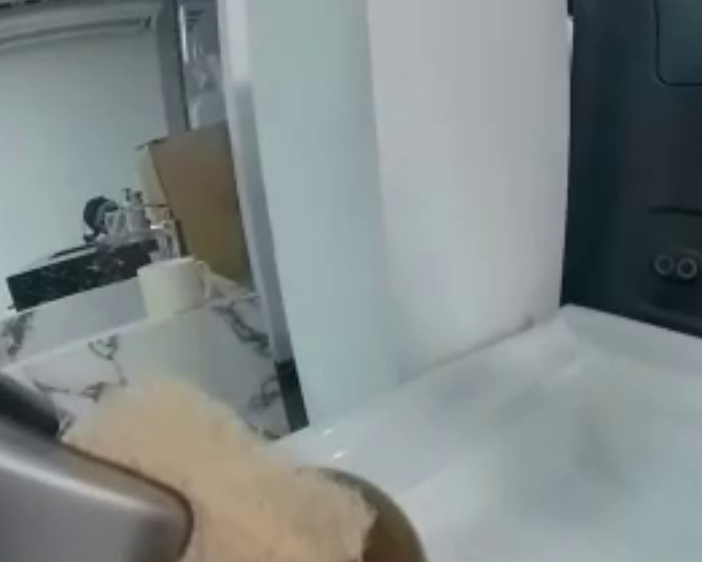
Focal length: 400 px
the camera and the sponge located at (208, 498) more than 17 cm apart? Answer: no
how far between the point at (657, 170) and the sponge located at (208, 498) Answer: about 48.4 cm
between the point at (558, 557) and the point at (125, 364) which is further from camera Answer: the point at (125, 364)
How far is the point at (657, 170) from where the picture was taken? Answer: about 36.4 cm
